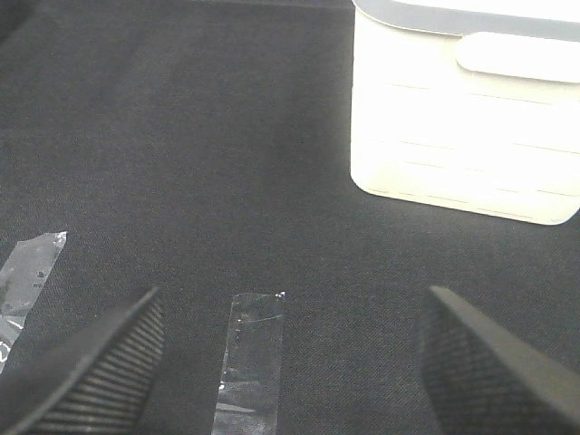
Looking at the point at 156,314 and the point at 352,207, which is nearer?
the point at 156,314

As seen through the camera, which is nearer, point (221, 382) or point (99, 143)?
point (221, 382)

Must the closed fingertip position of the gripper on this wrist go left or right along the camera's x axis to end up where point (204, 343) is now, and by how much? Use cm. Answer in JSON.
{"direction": "left", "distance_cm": 6.7}

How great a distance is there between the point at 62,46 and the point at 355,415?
1.880 ft

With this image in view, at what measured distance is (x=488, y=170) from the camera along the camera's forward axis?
383 millimetres

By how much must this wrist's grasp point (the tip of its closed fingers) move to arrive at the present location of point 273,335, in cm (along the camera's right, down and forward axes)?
(-1.4, 7.5, 24.0)

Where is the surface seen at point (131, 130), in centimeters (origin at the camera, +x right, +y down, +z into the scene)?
(-17.6, -8.0, 50.7)

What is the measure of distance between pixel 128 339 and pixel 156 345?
0.78 inches

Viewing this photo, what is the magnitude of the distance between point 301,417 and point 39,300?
0.765 feet

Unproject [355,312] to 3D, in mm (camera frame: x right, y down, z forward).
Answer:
(54, 91, 373)

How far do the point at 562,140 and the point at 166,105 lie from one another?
40.4cm

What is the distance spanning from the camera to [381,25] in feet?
0.959

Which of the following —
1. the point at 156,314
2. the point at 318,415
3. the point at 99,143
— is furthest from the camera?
the point at 99,143

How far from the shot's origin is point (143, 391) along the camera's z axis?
0.107 metres

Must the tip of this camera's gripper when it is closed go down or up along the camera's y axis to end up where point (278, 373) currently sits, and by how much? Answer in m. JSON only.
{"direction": "down", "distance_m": 0.098}

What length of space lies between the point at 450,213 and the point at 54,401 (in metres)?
0.414

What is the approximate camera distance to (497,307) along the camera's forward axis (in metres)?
0.377

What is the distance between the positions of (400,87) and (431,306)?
0.251 meters

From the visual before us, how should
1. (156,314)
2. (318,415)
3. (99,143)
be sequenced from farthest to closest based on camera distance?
(99,143) → (318,415) → (156,314)

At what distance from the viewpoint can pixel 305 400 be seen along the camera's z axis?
330 mm

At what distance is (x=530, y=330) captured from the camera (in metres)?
0.364

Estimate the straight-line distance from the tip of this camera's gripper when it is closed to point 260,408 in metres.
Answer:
0.238

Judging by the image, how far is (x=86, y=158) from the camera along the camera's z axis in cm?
48.0

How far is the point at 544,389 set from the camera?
0.073m

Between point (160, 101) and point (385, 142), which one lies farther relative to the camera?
point (160, 101)

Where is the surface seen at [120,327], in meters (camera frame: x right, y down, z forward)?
(-0.035, 0.026, 0.093)

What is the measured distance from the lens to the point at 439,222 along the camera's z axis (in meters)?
0.430
